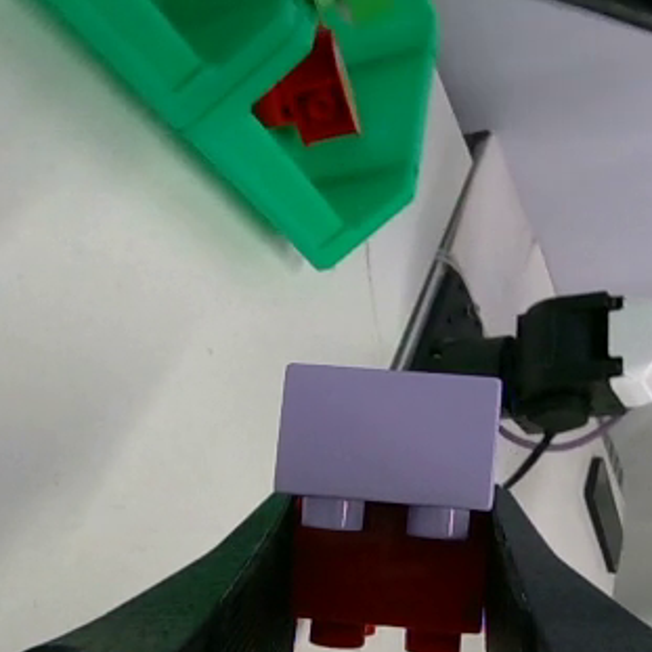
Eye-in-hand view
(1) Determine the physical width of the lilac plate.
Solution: 18mm
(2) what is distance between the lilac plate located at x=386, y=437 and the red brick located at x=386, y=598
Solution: 25mm
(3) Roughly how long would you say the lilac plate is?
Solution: 30mm
